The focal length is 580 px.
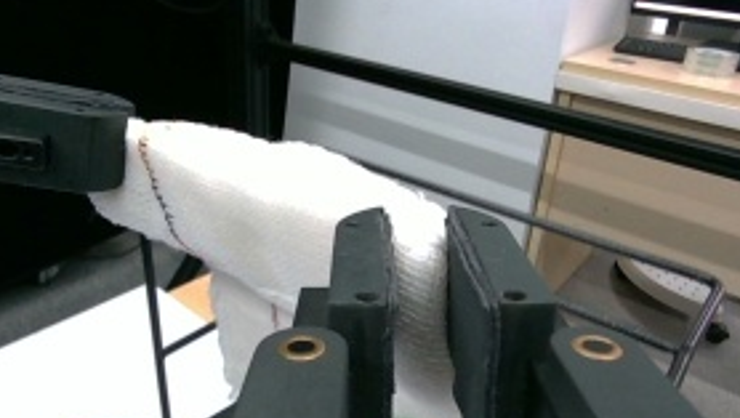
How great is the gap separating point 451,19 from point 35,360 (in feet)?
3.891

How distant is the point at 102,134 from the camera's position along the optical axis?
15.7 centimetres

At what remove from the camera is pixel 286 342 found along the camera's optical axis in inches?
2.69

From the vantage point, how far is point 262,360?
6.5cm

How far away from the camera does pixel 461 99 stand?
3.663ft

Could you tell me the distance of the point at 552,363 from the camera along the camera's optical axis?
0.223ft

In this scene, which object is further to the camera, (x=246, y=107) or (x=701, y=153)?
(x=246, y=107)

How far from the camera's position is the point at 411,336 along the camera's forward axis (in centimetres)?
9.9

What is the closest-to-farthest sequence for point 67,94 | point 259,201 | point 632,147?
point 259,201 → point 67,94 → point 632,147

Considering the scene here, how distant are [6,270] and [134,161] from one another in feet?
5.556

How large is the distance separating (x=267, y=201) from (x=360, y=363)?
0.206ft

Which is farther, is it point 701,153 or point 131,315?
point 701,153

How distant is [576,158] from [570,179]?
55 mm

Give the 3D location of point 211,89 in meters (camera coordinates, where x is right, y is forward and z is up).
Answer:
(-0.446, 1.632, 0.337)

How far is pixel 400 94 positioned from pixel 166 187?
1457 millimetres

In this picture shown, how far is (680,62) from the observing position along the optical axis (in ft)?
4.385

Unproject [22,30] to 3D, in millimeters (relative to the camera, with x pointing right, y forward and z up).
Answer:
(-734, 1215, 377)

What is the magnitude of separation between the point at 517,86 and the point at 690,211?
467 millimetres

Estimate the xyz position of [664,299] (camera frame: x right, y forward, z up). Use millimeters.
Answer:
(856, 1678, -264)

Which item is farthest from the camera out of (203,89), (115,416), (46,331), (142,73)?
(203,89)

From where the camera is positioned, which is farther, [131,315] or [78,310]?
[78,310]

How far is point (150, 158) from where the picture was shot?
0.530ft

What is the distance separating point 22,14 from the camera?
1205 mm
